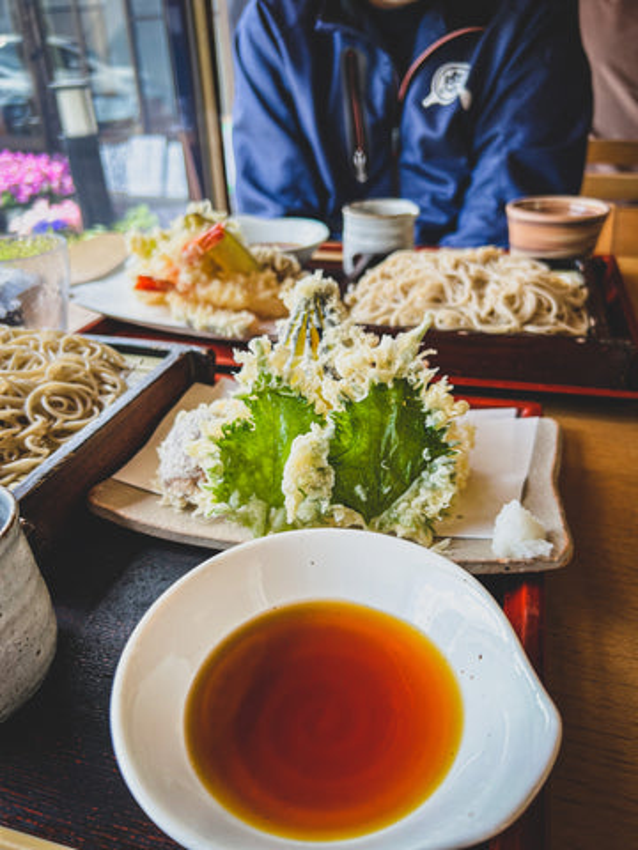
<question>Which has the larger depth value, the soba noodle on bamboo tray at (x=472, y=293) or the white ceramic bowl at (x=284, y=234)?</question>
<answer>the white ceramic bowl</answer>
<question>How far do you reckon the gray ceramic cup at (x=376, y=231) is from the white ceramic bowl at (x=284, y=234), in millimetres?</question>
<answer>128 millimetres or so.</answer>
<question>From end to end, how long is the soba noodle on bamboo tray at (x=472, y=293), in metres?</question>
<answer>I'd guess 0.18 metres.</answer>
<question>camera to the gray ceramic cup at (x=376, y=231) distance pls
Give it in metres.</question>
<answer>The camera is 0.72 metres from the gray ceramic cup at (x=376, y=231).</answer>
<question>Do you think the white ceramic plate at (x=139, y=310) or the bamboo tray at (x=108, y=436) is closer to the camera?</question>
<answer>The bamboo tray is the nearer one.</answer>
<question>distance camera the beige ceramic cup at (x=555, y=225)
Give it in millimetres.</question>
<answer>Looks like 700 millimetres.</answer>
